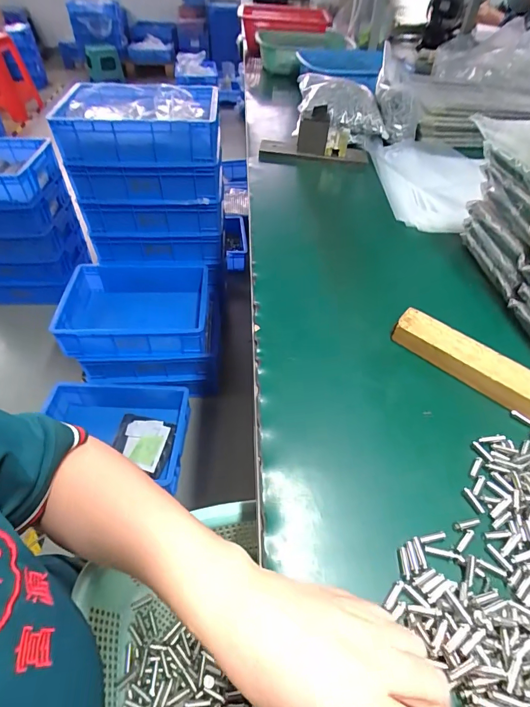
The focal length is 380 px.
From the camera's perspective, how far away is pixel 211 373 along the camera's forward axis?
1165mm

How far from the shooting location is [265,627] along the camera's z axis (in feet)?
0.660

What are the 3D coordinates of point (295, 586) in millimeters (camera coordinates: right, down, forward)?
(18, 138, 226)

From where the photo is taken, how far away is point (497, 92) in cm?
83.0

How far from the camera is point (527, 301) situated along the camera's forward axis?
440 mm

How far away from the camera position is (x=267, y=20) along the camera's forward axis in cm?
115.3

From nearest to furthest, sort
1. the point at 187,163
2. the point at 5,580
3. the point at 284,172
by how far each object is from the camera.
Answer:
the point at 5,580 < the point at 284,172 < the point at 187,163

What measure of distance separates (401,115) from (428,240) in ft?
1.014

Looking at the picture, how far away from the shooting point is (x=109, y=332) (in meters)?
1.011

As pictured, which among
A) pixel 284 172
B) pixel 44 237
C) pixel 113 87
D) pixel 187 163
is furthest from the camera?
pixel 44 237

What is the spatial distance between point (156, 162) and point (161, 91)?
236 mm

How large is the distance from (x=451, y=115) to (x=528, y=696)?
0.890 meters

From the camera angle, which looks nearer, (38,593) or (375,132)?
(38,593)

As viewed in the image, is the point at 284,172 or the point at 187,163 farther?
the point at 187,163

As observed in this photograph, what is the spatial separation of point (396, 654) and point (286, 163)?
2.421 ft

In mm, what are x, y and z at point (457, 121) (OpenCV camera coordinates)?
(388, -469, 770)

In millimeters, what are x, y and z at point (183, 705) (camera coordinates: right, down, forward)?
(-68, 294, 318)

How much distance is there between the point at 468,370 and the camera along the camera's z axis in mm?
383

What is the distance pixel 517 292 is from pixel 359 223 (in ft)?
0.872

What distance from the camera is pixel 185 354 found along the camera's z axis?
1102mm

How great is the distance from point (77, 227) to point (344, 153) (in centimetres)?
120.2

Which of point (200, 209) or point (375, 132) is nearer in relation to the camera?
point (375, 132)

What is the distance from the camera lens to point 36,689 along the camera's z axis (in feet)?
0.557
